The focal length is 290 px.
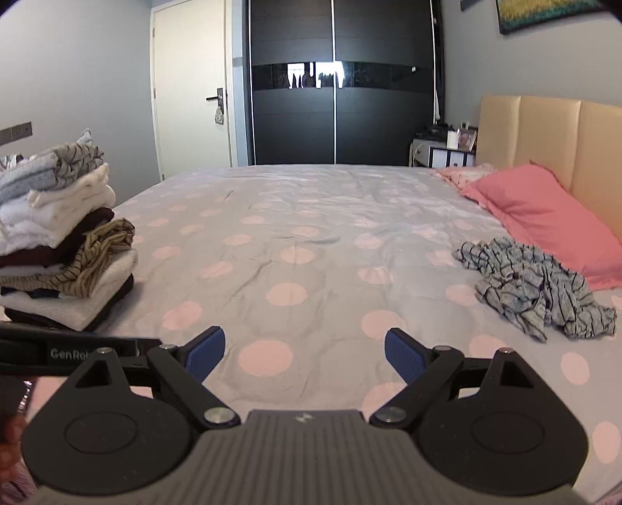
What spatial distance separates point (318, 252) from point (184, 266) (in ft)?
0.999

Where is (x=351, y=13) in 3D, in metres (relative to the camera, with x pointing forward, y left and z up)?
(1.836, -0.385, 2.186)

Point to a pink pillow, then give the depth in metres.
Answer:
[544,218], 0.661 metres

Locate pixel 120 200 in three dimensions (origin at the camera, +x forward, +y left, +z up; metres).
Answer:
(2.062, 1.579, 0.525)

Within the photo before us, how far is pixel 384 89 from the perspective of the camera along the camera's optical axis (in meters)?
2.171

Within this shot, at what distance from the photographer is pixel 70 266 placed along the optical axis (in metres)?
0.336

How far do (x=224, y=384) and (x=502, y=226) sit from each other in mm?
930

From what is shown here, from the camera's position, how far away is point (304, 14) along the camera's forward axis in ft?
6.156

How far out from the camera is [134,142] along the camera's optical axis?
2.131 meters

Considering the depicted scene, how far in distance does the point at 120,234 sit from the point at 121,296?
130mm

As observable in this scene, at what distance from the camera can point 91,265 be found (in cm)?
35.9

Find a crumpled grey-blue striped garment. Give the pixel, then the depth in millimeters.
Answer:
(537, 288), 402 millimeters

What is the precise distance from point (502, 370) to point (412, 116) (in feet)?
8.870

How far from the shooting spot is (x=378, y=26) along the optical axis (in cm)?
188.2

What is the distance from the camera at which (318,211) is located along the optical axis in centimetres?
91.6

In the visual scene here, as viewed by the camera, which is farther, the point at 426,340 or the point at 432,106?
the point at 432,106

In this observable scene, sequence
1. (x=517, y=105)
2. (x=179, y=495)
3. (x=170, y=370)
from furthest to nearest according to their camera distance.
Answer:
(x=517, y=105) > (x=170, y=370) > (x=179, y=495)

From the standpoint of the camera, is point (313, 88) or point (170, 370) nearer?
point (170, 370)

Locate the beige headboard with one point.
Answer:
(544, 132)

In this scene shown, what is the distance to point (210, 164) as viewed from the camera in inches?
100.49

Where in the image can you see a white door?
(191,105)

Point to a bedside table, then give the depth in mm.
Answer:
(443, 154), 1693 mm

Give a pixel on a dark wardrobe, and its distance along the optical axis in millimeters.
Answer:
[338,86], 2201 millimeters
